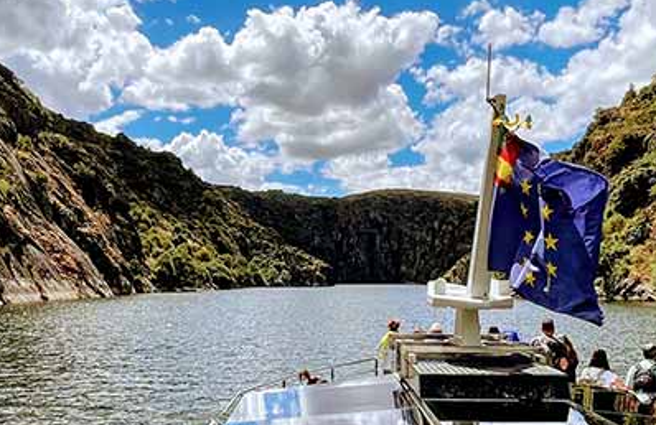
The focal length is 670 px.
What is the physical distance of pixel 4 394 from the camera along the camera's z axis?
2474 cm

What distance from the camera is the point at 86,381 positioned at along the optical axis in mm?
27849

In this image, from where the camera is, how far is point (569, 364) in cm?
1639

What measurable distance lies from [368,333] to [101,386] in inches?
1200

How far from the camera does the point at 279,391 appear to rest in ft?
47.2

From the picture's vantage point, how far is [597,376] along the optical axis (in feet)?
54.2

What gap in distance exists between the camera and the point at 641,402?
43.3ft

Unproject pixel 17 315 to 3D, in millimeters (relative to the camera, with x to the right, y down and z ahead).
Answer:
(-26361, 9346, 61525)

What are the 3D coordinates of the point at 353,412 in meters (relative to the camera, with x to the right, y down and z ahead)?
(0.49, 3.50, 11.38)

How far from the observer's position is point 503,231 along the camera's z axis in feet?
44.3

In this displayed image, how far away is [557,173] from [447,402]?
16.5 feet

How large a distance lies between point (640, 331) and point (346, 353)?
21082 millimetres

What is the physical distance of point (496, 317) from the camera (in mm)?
61472

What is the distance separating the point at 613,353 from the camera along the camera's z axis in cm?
3541

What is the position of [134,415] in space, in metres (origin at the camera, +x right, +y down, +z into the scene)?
(-6.02, 6.57, 21.69)
